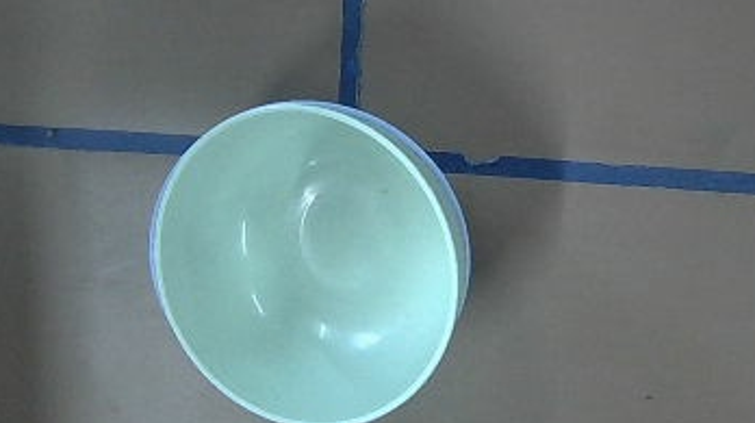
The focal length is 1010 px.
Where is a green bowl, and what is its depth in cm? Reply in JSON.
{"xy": [309, 250], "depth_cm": 47.5}
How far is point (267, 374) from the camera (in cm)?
44.4
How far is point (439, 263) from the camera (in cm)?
45.9
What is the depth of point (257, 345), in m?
0.454
